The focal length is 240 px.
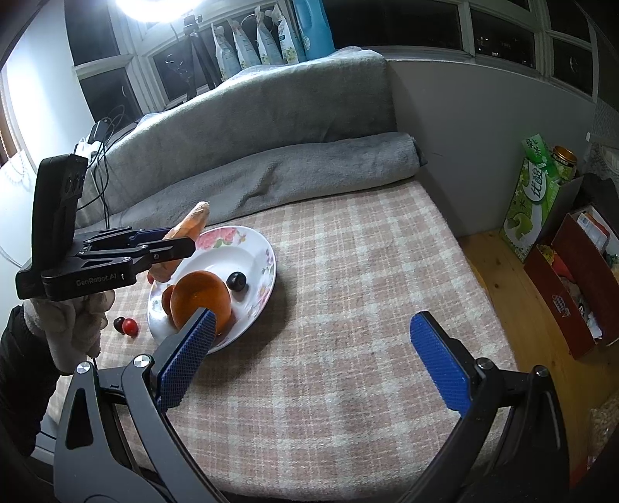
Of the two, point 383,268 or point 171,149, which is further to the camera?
point 171,149

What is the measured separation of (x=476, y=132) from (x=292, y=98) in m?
0.34

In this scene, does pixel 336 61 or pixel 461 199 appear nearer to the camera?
pixel 336 61

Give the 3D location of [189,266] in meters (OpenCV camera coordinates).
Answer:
(-0.165, 0.030, 0.294)

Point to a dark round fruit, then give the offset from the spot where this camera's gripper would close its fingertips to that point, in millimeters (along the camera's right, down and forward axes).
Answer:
(237, 281), offset (-82, 4, 124)

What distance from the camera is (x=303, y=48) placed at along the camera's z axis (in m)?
0.50

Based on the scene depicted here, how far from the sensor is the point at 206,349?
0.10 meters

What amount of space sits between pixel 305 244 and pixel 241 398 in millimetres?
196

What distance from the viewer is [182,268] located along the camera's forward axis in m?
0.29

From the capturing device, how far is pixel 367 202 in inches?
12.93

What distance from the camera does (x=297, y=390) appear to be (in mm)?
178

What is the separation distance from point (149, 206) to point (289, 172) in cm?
27.1

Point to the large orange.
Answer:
(201, 298)

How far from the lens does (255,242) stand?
0.28m

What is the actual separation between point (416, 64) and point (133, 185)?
0.55 m

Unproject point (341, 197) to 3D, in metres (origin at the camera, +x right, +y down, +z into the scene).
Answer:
(0.045, -0.071, 0.351)

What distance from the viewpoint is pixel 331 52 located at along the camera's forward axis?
0.46 meters

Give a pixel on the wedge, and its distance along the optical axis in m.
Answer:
(190, 224), 0.196 m

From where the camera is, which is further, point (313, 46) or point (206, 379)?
point (313, 46)

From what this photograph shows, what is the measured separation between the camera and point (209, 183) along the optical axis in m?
0.36
